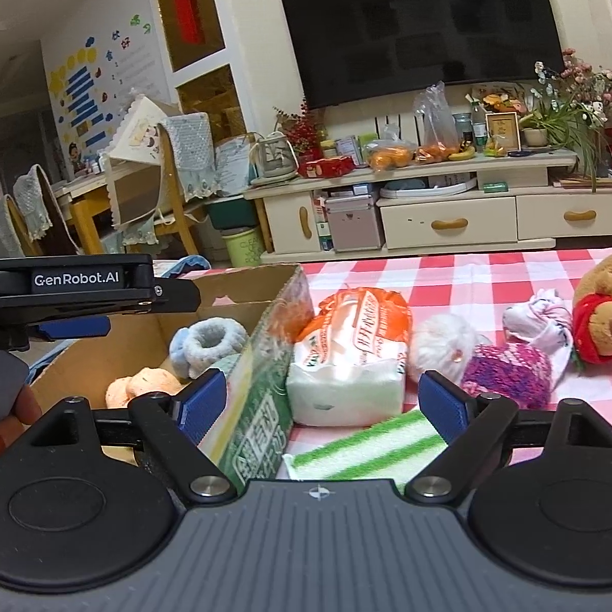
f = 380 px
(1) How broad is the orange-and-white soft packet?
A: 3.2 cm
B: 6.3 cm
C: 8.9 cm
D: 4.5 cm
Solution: C
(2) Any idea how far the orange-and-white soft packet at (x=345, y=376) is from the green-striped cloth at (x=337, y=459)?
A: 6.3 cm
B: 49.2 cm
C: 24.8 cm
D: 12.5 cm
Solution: A
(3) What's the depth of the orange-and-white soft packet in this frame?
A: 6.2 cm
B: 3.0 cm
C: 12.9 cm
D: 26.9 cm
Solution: D
